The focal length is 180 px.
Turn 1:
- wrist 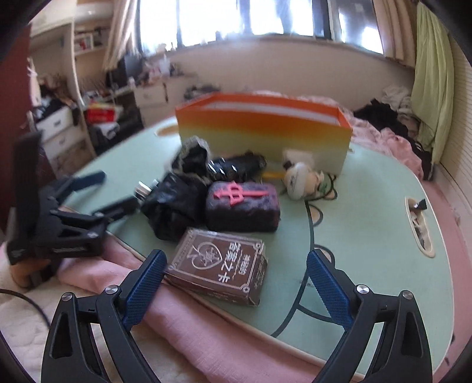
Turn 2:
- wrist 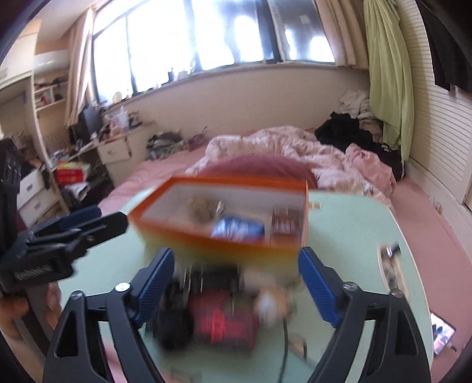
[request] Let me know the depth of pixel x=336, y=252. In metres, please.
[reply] Approximately 0.242 metres.
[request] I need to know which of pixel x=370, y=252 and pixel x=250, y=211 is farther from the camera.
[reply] Pixel x=250, y=211.
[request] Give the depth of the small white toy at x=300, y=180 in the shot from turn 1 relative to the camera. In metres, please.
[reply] Approximately 0.176 metres.
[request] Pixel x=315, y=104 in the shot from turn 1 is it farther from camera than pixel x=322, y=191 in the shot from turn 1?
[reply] Yes.
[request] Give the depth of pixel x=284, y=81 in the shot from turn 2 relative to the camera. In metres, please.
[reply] Approximately 1.181 metres.
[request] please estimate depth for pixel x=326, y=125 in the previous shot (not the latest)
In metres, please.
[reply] Approximately 0.187 metres.
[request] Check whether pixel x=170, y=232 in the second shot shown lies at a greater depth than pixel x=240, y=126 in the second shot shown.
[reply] No.
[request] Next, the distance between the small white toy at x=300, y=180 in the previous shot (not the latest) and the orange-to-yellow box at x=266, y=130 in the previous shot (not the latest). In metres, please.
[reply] Approximately 0.084 metres.
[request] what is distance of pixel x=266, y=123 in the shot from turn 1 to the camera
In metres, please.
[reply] Approximately 0.210 metres.
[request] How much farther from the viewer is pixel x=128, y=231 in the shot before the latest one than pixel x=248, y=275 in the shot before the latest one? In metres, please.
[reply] Approximately 0.062 metres.
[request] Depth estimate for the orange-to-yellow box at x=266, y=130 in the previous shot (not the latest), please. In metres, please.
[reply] Approximately 0.216 metres.
